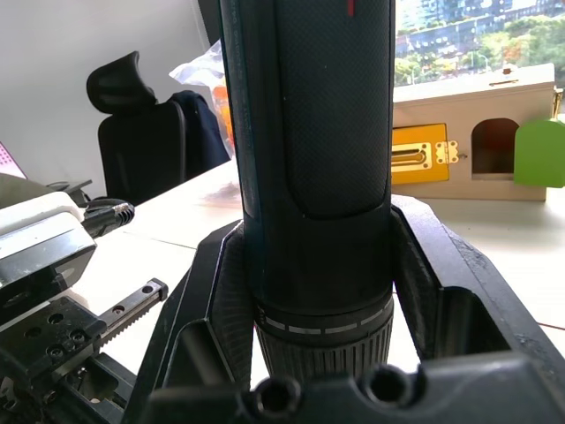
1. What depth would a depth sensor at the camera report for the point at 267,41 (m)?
0.061 meters
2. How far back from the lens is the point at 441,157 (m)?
0.397 meters
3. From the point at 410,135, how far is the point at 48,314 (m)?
0.374 meters
